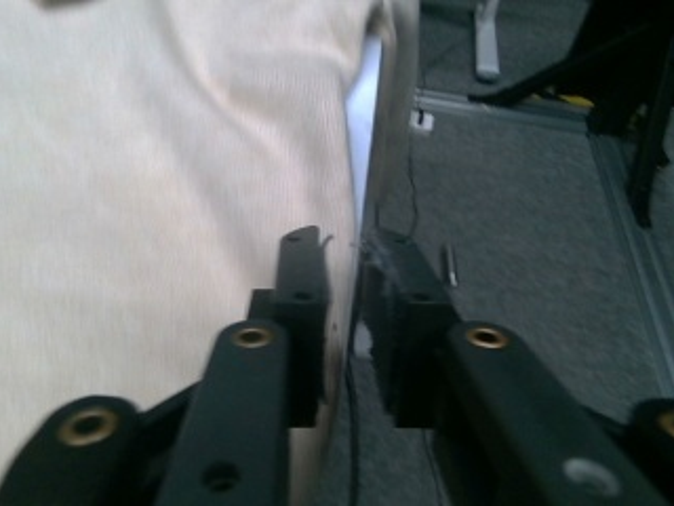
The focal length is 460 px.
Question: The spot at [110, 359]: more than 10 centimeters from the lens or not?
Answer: yes

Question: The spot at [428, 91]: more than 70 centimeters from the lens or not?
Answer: yes

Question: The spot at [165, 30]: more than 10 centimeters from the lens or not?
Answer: yes

